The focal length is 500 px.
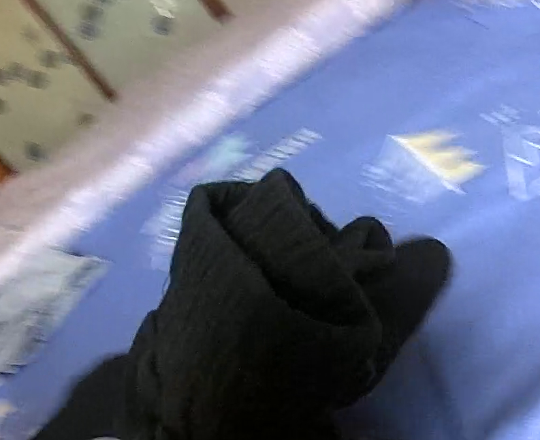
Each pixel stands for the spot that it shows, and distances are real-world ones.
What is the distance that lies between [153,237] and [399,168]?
392mm

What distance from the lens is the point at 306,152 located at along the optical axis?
0.63m

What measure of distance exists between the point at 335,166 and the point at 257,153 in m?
0.21

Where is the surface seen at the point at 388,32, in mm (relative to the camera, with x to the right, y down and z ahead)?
(204, -326, 814)

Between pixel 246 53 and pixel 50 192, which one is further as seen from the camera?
pixel 50 192

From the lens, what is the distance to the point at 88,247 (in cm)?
89.1

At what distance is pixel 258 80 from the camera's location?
0.92 m

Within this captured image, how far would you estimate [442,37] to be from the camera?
65.6 centimetres

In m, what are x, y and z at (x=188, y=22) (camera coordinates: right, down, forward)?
(-0.357, -0.918, 2.196)

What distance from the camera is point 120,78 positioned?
7.445ft

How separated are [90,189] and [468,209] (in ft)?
2.71

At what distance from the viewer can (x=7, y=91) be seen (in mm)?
2199

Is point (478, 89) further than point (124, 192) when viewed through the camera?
No

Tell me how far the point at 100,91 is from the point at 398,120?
2.04 meters

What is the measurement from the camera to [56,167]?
153.8cm

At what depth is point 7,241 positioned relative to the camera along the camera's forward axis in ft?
3.79

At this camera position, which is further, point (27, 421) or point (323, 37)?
point (323, 37)

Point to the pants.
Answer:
[279,299]

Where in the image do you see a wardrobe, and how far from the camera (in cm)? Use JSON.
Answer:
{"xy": [27, 13], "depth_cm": 205.9}
